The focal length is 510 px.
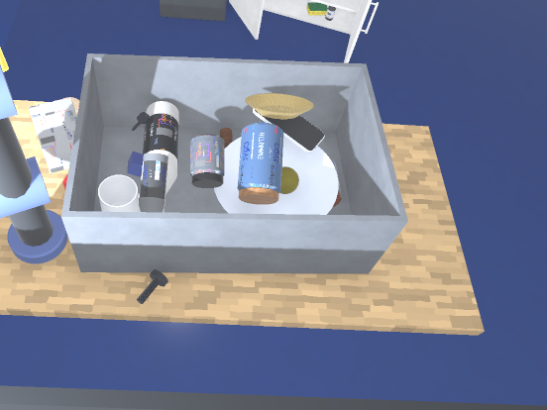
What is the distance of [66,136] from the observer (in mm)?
1044

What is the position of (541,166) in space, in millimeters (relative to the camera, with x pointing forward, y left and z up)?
(2568, -1256, 181)

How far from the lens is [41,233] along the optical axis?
955 mm

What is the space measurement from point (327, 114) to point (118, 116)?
1.650 feet

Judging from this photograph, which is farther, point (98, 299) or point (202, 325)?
point (202, 325)

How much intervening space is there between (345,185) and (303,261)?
27.0cm

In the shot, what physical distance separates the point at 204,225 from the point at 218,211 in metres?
0.249

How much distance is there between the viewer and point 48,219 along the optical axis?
96.2cm

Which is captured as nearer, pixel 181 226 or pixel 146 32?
pixel 181 226

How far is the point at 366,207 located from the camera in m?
1.101

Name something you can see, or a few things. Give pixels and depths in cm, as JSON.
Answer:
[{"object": "plate", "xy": [278, 105], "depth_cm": 113.2}, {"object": "bolt", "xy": [153, 285], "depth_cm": 98.9}, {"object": "block", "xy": [135, 163], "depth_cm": 100.5}, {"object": "jar", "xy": [207, 160], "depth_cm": 99.2}]

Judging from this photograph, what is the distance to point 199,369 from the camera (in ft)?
5.827

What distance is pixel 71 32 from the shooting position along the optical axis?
2575mm

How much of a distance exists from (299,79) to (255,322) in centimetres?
53.6

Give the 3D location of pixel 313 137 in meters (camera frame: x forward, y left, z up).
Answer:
(1.130, -0.086, 0.148)

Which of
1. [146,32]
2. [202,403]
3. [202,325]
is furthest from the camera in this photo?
[146,32]

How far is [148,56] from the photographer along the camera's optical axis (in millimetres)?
1054

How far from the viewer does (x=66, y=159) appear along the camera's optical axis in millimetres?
1103
